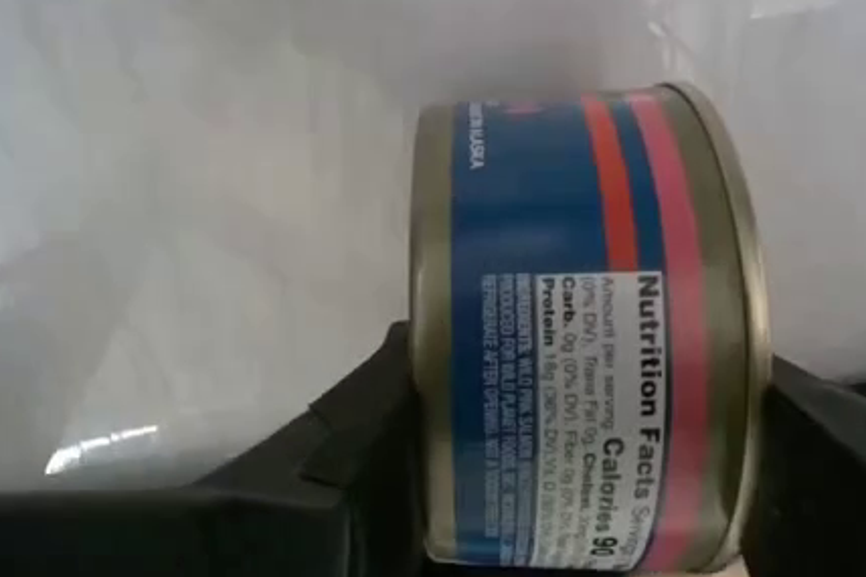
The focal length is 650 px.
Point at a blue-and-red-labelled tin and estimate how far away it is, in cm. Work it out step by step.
Pixel: (591, 337)
Edge pixels: (413, 327), (765, 327)
Apparent size = 765 - 413 = 352 px
True size: about 4.5 cm
Depth = focal length * true size / apparent size = 650 * 4.5 / 352 = 8.3 cm
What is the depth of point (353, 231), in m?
0.161
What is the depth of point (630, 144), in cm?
9.2
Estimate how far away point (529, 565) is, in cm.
9.4
